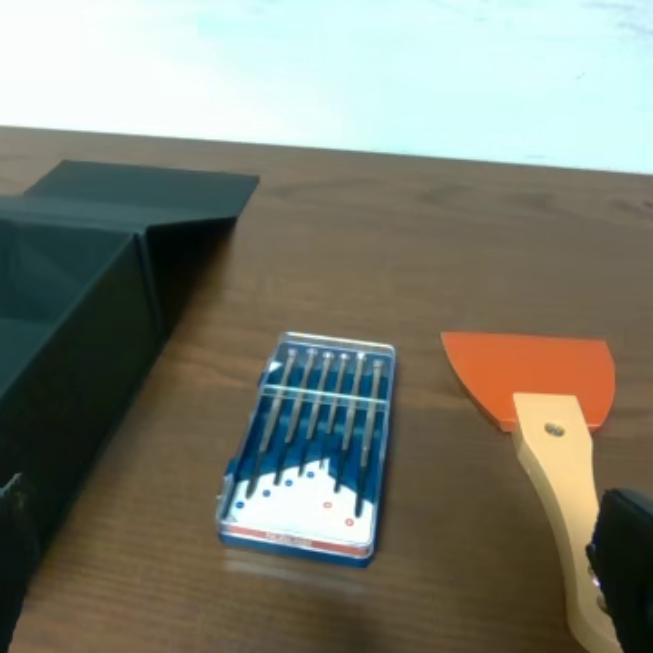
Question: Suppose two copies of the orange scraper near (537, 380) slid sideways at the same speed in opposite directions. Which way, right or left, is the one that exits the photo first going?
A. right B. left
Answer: A

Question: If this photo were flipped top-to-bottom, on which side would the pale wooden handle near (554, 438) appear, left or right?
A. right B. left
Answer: A

